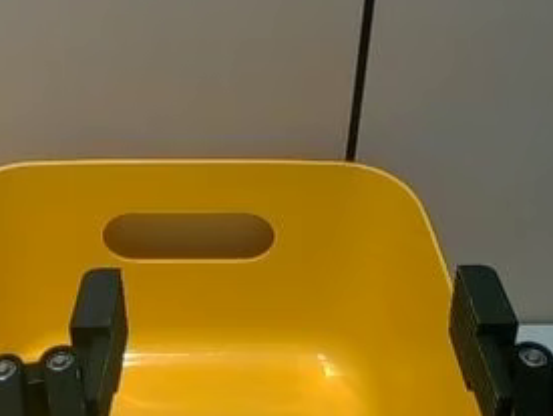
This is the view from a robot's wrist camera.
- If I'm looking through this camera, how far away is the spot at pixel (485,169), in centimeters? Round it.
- Approx. 37 cm
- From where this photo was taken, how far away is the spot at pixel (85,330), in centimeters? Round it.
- Approx. 16 cm
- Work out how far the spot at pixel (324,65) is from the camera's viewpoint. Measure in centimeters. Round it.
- Approx. 33 cm
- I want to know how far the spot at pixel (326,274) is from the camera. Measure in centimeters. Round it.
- Approx. 39 cm
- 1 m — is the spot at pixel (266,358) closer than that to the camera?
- Yes
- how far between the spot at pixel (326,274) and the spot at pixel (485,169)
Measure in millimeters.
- Approx. 91 mm
